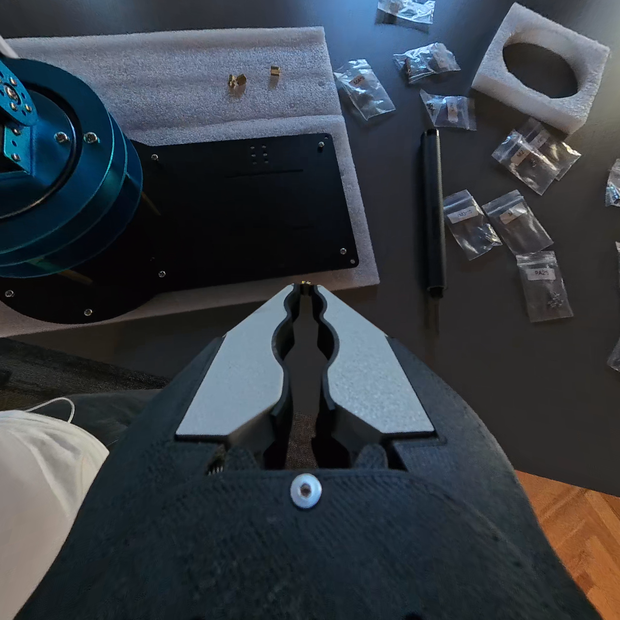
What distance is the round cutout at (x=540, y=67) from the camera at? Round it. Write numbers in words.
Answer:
twenty-nine centimetres
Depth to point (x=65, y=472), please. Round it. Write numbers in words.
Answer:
twenty-five centimetres
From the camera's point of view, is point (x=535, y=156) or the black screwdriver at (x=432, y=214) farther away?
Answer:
point (x=535, y=156)
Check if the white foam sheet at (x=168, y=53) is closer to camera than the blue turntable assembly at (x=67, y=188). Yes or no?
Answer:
no
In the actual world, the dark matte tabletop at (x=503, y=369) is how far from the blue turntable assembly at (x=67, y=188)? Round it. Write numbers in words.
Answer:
thirty-one centimetres
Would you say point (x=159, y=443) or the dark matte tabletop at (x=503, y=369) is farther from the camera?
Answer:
the dark matte tabletop at (x=503, y=369)
